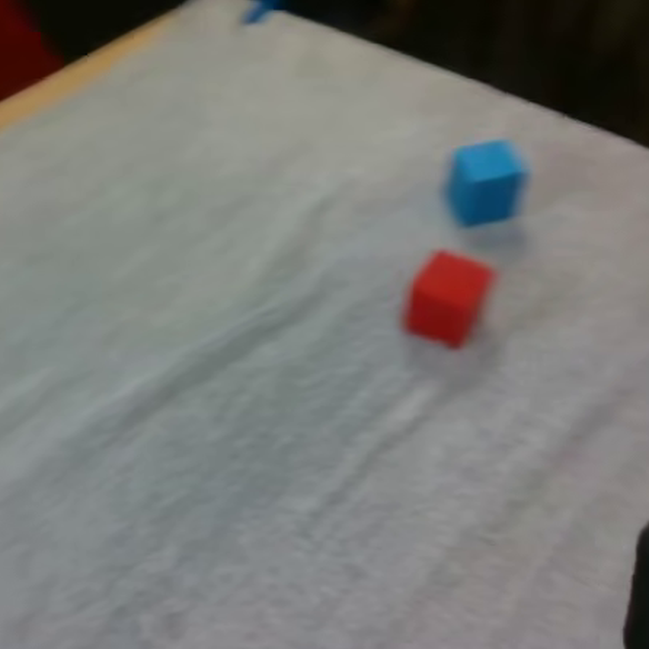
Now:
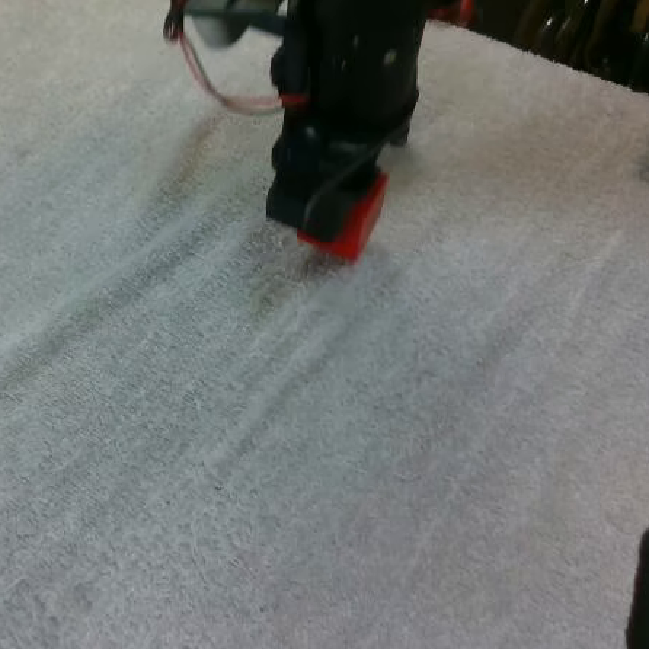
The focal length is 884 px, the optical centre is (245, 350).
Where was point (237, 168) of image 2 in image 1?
[349, 241]
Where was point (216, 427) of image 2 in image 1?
[310, 478]
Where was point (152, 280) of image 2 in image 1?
[261, 339]
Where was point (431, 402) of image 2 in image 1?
[524, 471]
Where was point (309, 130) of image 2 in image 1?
moved
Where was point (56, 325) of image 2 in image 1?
[170, 375]
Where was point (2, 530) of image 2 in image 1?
[107, 557]
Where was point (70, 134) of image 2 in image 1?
[197, 206]
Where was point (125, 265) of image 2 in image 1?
[238, 325]
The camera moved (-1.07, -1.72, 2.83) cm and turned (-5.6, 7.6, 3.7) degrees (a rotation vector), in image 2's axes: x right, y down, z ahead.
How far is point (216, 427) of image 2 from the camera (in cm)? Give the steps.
Same point in image 1: (310, 478)
Lens distortion: small
Corrected for the turn = (310, 478) rotated by (5.6, -7.6, -3.7) degrees = (198, 390)
Shift in y = 390 − 427 = -37 px
Pixels from centre = 390 − 350 = 40 px
Depth = (focal length × move down − pixels from centre × move ahead) / shift = (884 × (-1.72) − 40 × 2.83) / (-37) = (-1520.48 − 113.2) / (-37) = -1633.68 / (-37) = 44.2 cm
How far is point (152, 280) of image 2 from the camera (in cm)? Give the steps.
Same point in image 1: (261, 339)
Lens distortion: small
Corrected for the turn = (261, 339) rotated by (5.6, -7.6, -3.7) degrees = (139, 255)
Shift in y = 255 − 280 = -25 px
Pixels from centre = 255 − 350 = -95 px
Depth = (focal length × move down − pixels from centre × move ahead) / shift = (884 × (-1.72) − (-95) × 2.83) / (-25) = (-1520.48 − (-268.85)) / (-25) = -1251.63 / (-25) = 50.1 cm
